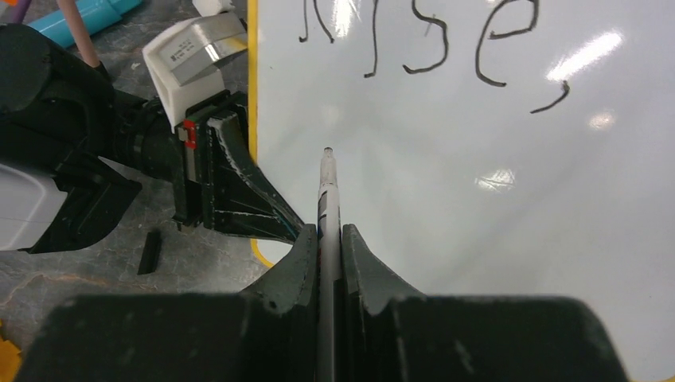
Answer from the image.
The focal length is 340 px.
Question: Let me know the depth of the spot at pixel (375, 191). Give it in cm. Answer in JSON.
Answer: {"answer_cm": 24.1}

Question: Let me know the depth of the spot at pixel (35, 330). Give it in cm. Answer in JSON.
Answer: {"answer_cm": 33.2}

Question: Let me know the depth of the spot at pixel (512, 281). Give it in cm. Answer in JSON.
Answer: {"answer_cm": 24.9}

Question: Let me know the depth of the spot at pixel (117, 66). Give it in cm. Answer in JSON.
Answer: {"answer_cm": 38.7}

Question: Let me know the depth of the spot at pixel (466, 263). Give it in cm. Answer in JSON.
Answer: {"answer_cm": 25.2}

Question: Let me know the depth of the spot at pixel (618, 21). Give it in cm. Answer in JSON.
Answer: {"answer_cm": 15.6}

